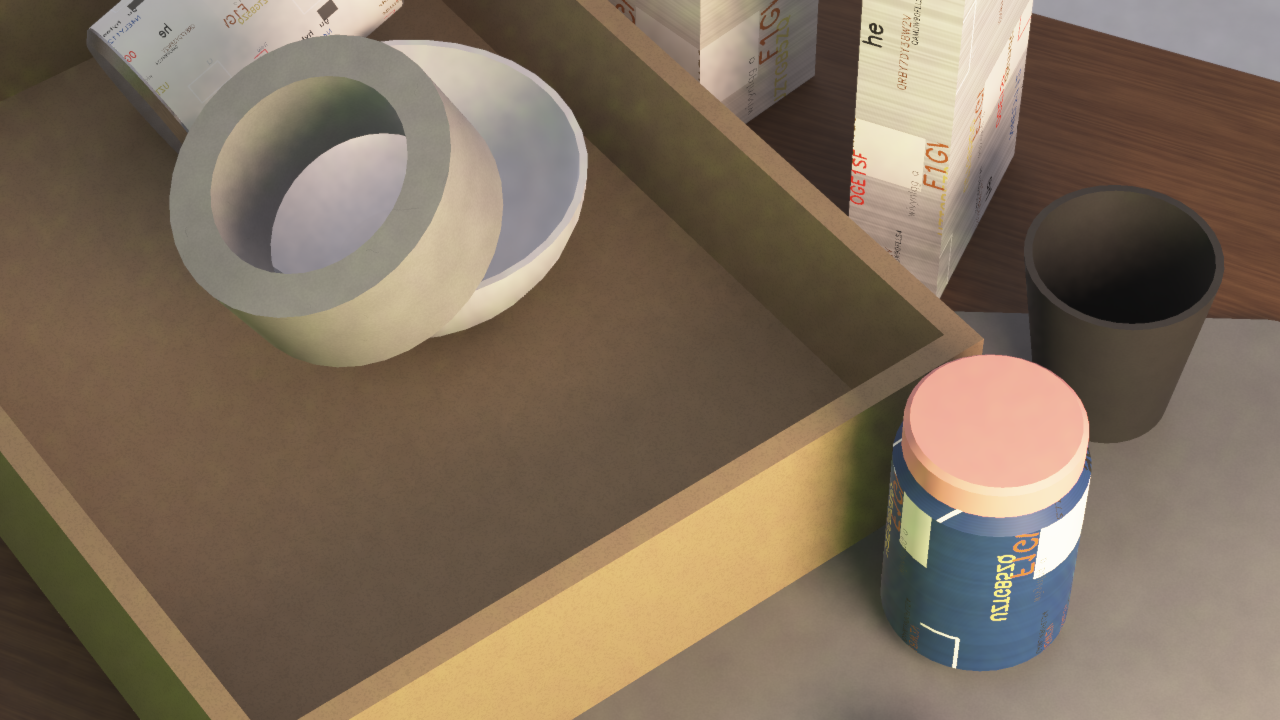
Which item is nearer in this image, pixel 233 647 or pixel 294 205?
pixel 233 647

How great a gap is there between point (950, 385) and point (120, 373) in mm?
332

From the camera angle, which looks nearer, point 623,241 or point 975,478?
point 975,478

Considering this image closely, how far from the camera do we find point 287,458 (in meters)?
1.09

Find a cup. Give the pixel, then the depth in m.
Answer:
(1119,281), 1.103 m

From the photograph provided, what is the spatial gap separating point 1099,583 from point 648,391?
18.4 centimetres

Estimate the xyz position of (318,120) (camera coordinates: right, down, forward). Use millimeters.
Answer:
(-117, -87, 1071)

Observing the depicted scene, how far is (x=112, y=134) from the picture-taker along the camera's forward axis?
3.950 ft

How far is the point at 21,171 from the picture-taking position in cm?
119.0

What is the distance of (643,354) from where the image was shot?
1.12 metres

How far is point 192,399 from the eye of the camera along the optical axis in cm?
110.9

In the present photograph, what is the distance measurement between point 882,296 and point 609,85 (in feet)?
0.55

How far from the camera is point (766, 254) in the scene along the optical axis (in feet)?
3.66

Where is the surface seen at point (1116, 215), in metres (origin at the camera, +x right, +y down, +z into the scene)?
(0.176, -0.053, 1.084)

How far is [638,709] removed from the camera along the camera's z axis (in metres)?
1.02

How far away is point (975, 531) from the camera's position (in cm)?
96.4

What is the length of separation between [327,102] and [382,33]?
187mm

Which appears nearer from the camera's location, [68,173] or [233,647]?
[233,647]
